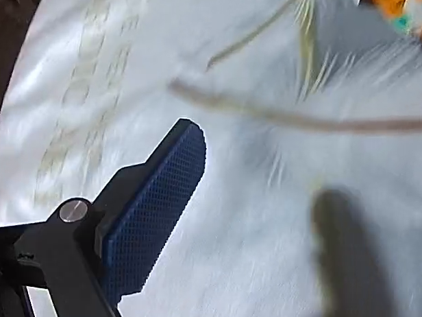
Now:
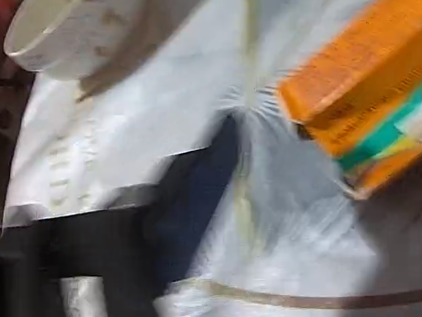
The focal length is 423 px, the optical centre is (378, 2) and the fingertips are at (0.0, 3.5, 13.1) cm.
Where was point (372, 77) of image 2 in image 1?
out of view
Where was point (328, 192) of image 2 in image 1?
[383, 43]
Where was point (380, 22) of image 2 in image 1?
out of view
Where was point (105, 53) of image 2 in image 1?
out of view
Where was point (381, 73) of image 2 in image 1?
out of view
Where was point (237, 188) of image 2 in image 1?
[304, 35]
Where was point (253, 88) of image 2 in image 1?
out of view
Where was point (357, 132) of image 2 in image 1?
[413, 0]
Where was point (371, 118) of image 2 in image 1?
out of view
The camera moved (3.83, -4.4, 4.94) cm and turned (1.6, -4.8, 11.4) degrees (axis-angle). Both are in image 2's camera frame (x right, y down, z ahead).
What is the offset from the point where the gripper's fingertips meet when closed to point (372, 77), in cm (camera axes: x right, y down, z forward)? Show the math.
Match in image 1: out of view, so can't triangulate
Depth ≈ 13.9 cm
Right of the camera = (x − centre x) × depth / focal length = (372 − 378) × 13.9 / 423 = -0.2 cm
Down from the camera = (y − centre y) × depth / focal length = (77 − 2) × 13.9 / 423 = 2.5 cm
From the fingertips = (right, down, depth) − fingertips = (-0.2, 2.5, 13.9) − (0.0, 3.5, 13.1) = (-0.2, -1.0, 0.8) cm
Between the fingers? maybe
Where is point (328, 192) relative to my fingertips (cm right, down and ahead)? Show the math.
Match in image 1: (383, 43)
Lens distortion: too large to triangulate
Depth ≈ 13.3 cm
Right of the camera ≈ -1.7 cm
Down from the camera ≈ 6.5 cm
From the fingertips = (right, down, depth) − fingertips = (-1.7, 6.5, 13.3) − (0.0, 3.5, 13.1) = (-1.7, 3.0, 0.2) cm
Between the fingers? no
